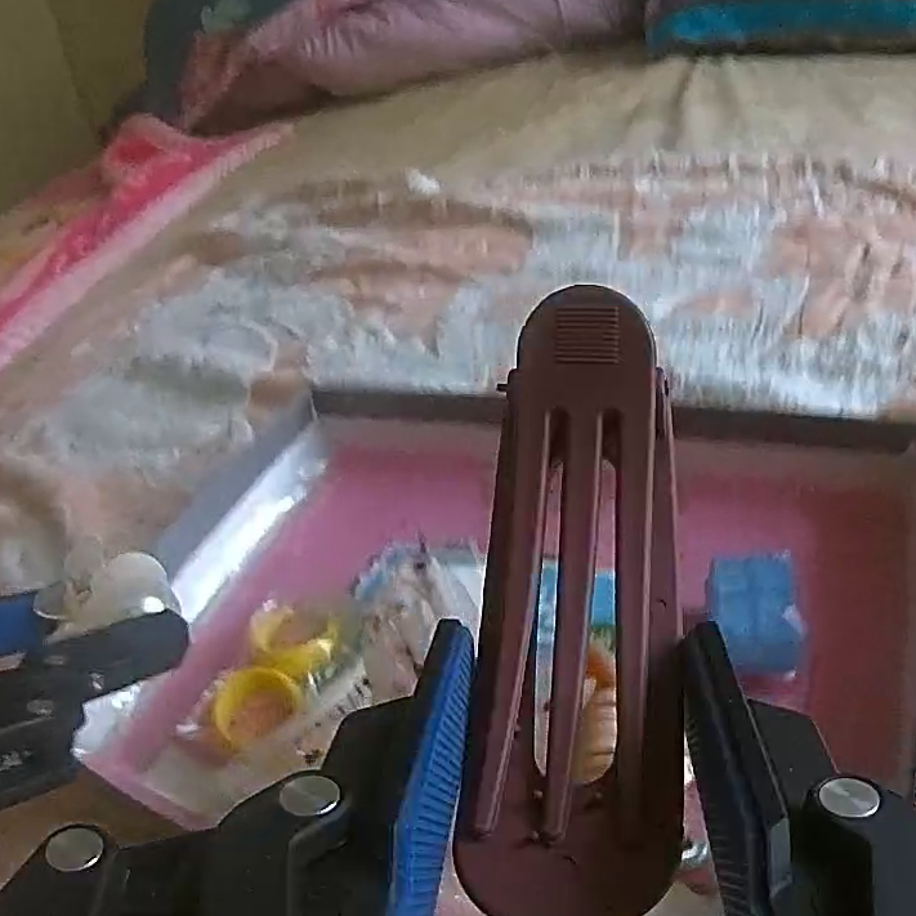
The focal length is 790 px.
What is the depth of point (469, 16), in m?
1.121
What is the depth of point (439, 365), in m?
0.457
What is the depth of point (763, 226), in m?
0.540
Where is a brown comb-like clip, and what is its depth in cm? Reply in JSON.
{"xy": [558, 857], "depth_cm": 9.9}
